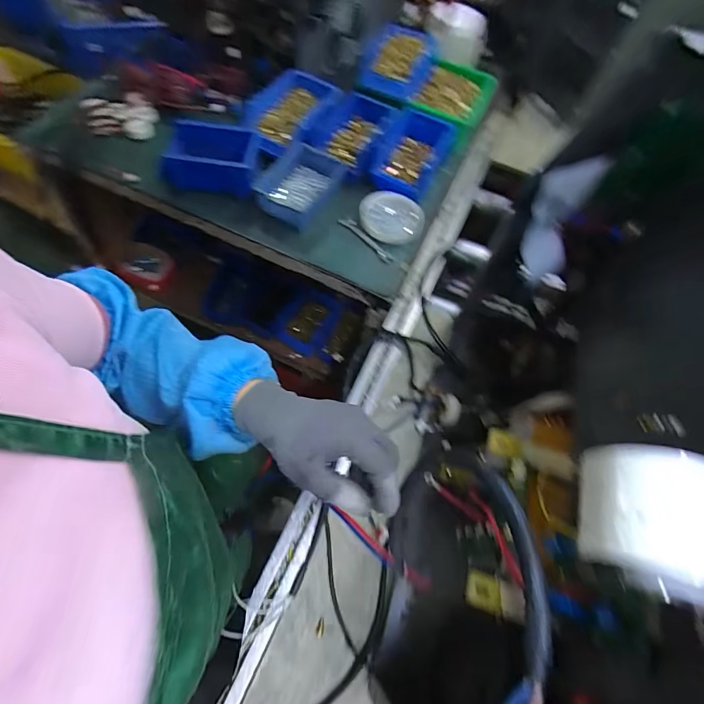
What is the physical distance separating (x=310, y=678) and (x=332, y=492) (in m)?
0.266

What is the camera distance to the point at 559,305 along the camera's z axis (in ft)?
1.597

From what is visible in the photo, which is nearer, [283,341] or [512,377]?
[512,377]

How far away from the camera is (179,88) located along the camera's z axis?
29.81 inches

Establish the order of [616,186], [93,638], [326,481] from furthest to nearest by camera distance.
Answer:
[616,186], [326,481], [93,638]

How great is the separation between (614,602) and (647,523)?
104 mm

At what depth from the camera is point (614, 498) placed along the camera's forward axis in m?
0.193

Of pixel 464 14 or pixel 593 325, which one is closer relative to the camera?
pixel 593 325

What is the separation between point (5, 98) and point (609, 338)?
2.062m

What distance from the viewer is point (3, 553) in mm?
158

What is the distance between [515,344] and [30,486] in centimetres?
51.9

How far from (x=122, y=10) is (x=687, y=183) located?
1.745 m

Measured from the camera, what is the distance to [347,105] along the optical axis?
0.768m

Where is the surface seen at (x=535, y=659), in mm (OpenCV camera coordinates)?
(88, 148, 189)

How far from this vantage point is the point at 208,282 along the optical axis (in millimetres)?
1066

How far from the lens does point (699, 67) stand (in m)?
0.255

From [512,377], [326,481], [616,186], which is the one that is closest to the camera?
[326,481]

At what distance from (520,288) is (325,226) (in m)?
0.370

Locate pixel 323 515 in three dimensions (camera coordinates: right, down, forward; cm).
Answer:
(-3.6, 20.4, 48.8)

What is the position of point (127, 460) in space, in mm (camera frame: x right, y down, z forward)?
(-127, 61, 221)

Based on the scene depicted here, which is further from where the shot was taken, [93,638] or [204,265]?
[204,265]

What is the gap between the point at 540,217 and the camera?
385 mm

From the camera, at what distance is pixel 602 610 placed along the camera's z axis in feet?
0.806
